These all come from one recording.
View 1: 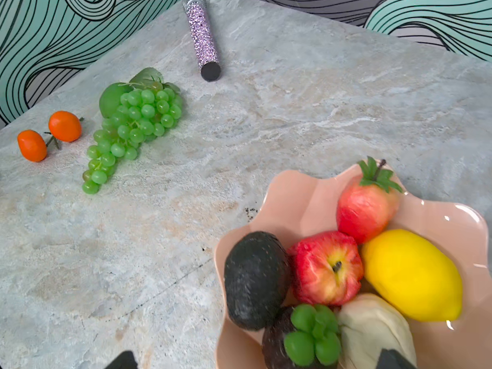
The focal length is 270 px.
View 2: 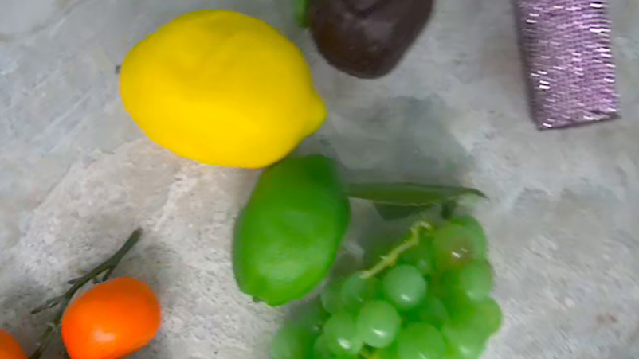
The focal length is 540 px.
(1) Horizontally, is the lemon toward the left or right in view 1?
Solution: Right
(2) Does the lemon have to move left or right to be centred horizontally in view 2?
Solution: Right
